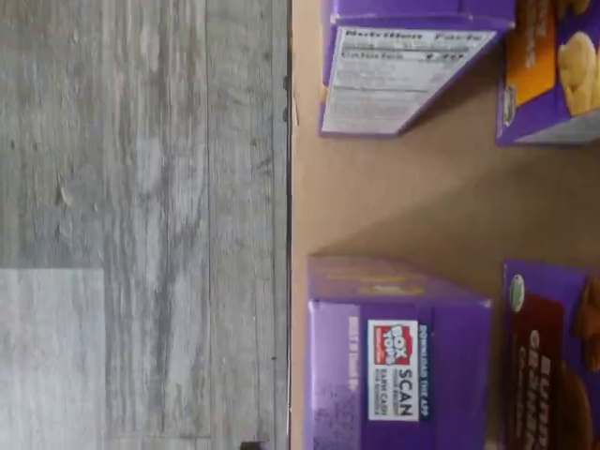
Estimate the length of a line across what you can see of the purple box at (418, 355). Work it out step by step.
Real span ≈ 4.5 cm
Opposite edges: (308, 352), (488, 357)
Span in pixels = √((488 - 308)² + (357 - 352)²) = 180 px
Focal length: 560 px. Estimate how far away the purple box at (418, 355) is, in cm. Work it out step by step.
Distance = focal length × real span / span in pixels = 560 × 4.5 / 180 = 14.0 cm
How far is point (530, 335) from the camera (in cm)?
29.0
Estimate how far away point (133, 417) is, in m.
0.414
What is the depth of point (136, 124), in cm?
40.8
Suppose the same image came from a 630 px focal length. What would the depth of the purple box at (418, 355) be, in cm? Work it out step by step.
Distance = focal length × real span / span in pixels = 630 × 4.5 / 180 = 15.8 cm
